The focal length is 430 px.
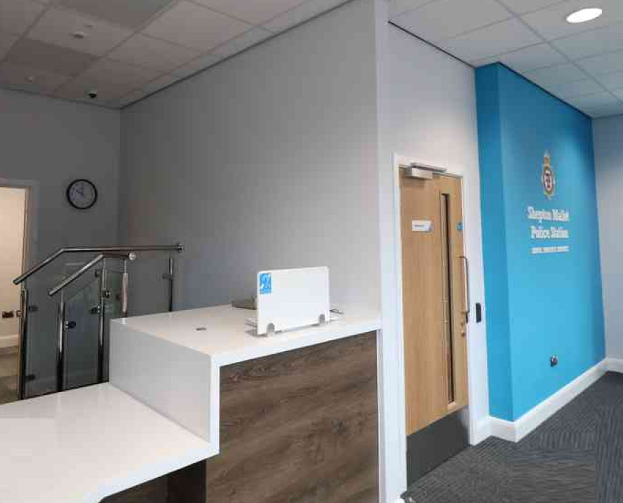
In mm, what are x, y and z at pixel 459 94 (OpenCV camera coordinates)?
(1098, -1166, 3250)

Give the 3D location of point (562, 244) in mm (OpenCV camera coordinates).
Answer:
(2355, -63, 4083)

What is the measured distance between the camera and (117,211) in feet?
15.8

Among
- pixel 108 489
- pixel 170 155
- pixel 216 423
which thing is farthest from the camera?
pixel 170 155

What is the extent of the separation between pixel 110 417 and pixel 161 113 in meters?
3.24

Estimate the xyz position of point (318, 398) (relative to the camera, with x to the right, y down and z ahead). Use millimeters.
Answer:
(28, 647, 1893)

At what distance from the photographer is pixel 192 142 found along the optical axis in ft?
12.3

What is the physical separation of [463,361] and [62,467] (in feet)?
8.60

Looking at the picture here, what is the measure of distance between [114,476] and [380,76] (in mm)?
2189

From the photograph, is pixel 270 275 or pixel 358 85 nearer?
pixel 270 275

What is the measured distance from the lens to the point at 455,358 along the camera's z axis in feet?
10.0

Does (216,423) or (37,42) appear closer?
(216,423)

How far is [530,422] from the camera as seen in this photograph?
3341mm

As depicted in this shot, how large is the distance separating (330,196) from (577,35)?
6.88 feet

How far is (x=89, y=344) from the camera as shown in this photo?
3.81 meters

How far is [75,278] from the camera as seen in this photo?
3.31 m

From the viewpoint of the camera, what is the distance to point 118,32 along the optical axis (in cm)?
294

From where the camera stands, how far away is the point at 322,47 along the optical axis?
2.64 metres

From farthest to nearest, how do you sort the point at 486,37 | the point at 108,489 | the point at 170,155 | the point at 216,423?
the point at 170,155
the point at 486,37
the point at 216,423
the point at 108,489

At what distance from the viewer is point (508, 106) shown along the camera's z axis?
347 cm

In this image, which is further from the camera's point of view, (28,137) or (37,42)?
(28,137)

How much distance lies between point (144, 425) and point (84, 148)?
12.7ft

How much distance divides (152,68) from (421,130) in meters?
2.26
